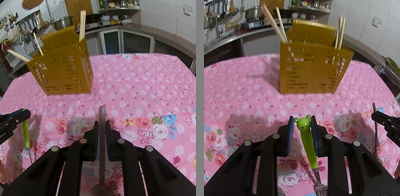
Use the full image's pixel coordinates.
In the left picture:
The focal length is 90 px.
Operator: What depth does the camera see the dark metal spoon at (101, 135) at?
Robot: Roughly 112 mm.
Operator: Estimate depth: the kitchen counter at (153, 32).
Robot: Roughly 669 mm.
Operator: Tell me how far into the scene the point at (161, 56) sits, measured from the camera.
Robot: Roughly 322 mm.
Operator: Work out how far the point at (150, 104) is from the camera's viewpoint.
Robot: Roughly 189 mm.
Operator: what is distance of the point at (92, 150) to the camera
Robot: Roughly 72 mm.
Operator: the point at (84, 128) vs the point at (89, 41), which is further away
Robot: The point at (89, 41).
